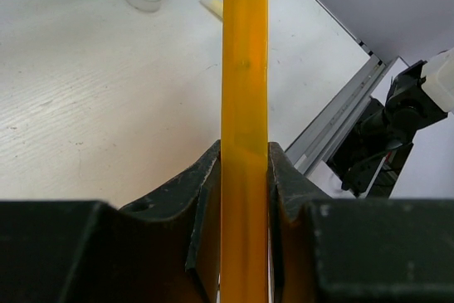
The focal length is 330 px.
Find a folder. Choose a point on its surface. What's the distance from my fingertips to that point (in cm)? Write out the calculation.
Where the fingertips would meet: at (247, 148), depth ~ 14.9 cm
Folder: at (246, 59), depth ~ 10.6 cm
Forward = object depth - fingertip depth = 10.6 - 14.9 = -4.3 cm
Right of the fingertips ~ 0.1 cm
Down from the fingertips ~ -3.4 cm
Distance = sqrt(forward**2 + right**2 + down**2) = sqrt((-4.3)**2 + 0.1**2 + (-3.4)**2) = 5.5 cm
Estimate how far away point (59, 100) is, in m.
0.336
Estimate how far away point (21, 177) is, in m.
0.287
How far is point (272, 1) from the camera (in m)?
0.609
